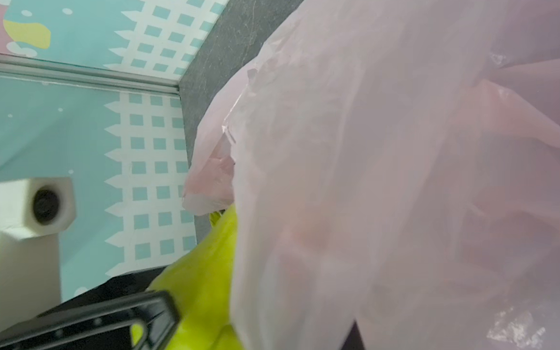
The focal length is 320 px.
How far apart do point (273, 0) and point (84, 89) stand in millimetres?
552

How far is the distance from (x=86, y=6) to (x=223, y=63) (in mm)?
277

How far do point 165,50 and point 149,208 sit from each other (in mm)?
351

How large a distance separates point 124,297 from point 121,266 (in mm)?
650

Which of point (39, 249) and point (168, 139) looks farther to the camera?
point (168, 139)

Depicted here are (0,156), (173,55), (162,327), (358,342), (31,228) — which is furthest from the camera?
(173,55)

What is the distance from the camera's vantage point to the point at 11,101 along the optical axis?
29.26 inches

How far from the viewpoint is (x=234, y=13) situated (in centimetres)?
61.4

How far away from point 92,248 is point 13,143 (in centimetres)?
24.9

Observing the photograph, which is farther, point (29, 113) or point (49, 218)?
point (29, 113)

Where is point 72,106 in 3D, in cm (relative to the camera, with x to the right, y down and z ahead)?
(-46.4, -15.3, 80.1)

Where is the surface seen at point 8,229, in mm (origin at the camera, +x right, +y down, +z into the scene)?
(-138, 24, 197)

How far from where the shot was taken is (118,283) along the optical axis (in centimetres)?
24.4

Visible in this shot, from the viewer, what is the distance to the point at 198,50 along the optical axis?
755 millimetres

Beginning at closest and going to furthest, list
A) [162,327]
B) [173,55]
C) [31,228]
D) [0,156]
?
[162,327] < [31,228] < [0,156] < [173,55]

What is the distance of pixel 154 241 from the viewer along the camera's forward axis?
31.65 inches

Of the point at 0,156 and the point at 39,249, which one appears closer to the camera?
the point at 39,249

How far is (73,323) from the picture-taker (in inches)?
6.51

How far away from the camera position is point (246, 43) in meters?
0.577

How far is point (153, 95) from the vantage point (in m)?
0.911

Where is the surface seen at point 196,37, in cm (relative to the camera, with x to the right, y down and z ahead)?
(-19.6, -31.1, 77.5)

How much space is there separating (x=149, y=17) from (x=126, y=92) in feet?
0.783

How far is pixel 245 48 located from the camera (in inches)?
22.89
